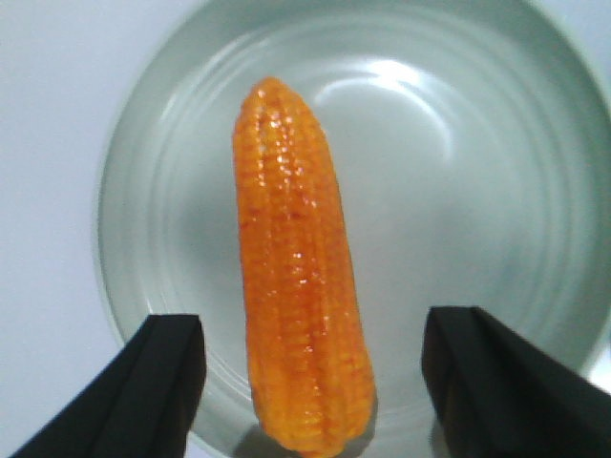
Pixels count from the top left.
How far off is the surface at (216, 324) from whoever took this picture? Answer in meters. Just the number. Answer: 0.202
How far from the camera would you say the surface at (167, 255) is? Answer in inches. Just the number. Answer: 8.2
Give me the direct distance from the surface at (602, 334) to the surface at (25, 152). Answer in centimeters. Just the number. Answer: 26.7
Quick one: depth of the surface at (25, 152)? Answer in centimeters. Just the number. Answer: 24.6
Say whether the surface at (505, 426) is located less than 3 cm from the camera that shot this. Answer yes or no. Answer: no
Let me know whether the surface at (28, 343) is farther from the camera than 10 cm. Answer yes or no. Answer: yes
